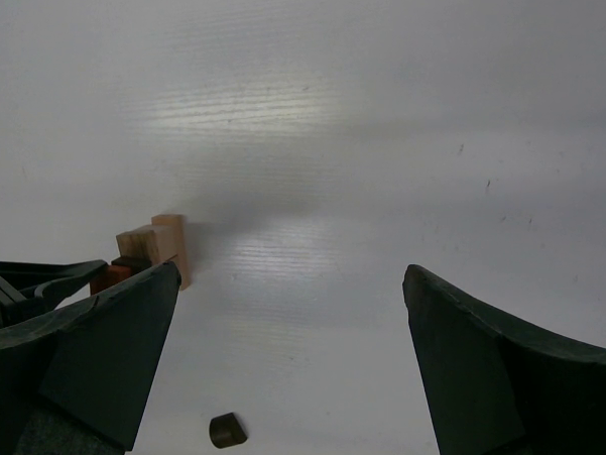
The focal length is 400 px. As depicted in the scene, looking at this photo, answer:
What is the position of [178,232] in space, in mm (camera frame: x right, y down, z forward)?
(-120, 5, 384)

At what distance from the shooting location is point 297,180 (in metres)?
0.349

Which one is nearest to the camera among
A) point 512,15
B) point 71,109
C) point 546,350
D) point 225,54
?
point 546,350

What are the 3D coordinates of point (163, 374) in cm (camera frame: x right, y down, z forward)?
(-15.5, 16.4, 44.2)

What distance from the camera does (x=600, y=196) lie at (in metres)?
0.295

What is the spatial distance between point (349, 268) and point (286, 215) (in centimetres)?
7.4

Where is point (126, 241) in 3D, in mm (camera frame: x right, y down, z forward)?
(-151, 12, 338)

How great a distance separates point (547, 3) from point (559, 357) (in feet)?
1.000

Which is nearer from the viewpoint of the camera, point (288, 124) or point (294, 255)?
point (288, 124)

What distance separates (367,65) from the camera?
0.312m

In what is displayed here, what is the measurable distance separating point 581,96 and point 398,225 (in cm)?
16.2

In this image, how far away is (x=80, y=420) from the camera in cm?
8.8

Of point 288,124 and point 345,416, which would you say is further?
point 345,416

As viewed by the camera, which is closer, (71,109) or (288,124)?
(288,124)

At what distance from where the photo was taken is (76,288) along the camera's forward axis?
0.877 feet

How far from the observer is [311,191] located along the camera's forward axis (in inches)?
13.72

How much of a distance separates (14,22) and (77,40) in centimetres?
7.1

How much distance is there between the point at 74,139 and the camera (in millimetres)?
395

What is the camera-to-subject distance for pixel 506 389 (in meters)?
0.074

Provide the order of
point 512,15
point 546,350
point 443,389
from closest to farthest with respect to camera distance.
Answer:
1. point 546,350
2. point 443,389
3. point 512,15

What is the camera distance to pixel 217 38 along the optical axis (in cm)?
33.5

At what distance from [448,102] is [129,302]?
0.277 metres

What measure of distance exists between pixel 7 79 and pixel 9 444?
0.451m
